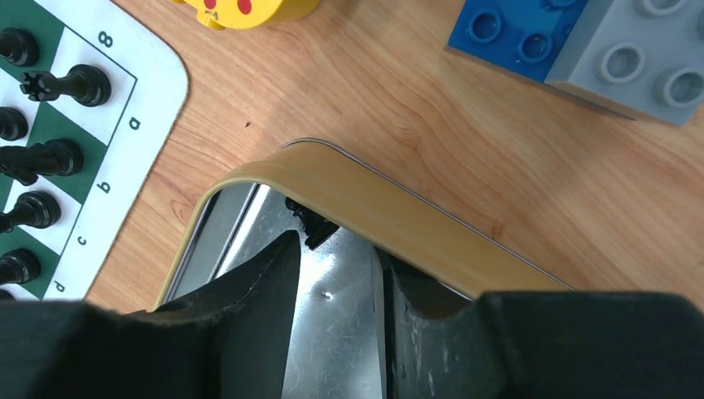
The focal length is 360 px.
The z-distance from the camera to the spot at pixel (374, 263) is 138 mm.
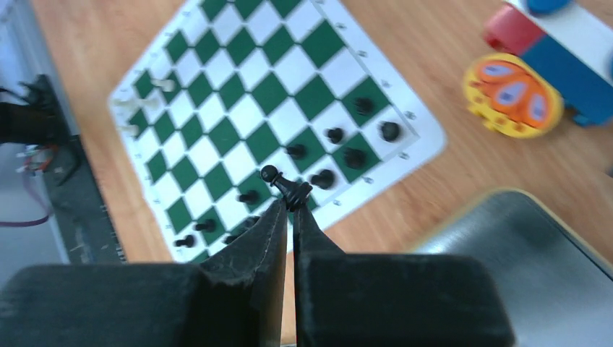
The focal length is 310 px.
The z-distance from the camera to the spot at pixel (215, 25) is 371 mm.
